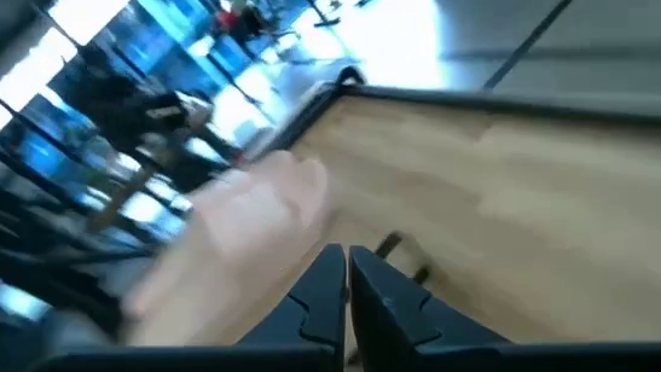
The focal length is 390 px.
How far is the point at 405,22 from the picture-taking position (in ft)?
10.929

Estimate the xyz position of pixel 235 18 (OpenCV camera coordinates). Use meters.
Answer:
(-1.032, -1.807, 4.229)

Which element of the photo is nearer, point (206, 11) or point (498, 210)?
point (498, 210)

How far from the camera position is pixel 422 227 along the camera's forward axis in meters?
0.494

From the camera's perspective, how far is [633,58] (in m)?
1.669

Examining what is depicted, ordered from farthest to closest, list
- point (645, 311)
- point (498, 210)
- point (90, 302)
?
1. point (90, 302)
2. point (498, 210)
3. point (645, 311)

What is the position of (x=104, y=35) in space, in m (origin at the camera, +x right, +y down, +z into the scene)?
(-2.261, -1.506, 3.853)

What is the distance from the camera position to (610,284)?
12.94 inches

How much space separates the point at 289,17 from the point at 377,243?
15.508 ft

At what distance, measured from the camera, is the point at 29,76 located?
3.496 m

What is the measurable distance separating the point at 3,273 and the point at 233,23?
406.6 cm

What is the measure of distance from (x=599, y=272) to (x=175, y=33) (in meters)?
4.655

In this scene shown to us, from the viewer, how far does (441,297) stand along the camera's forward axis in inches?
16.16

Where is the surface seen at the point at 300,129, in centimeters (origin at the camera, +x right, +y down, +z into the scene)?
(-7.1, -13.0, 91.2)

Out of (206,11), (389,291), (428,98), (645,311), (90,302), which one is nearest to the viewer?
(389,291)

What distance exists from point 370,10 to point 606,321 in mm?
4215

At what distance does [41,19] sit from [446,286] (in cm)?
463.2

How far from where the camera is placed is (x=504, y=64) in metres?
2.170

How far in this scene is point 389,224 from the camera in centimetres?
53.3

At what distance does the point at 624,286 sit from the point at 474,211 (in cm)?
16.6

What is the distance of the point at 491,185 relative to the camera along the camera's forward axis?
47.6 centimetres

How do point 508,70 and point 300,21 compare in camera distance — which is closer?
point 508,70

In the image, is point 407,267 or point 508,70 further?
point 508,70
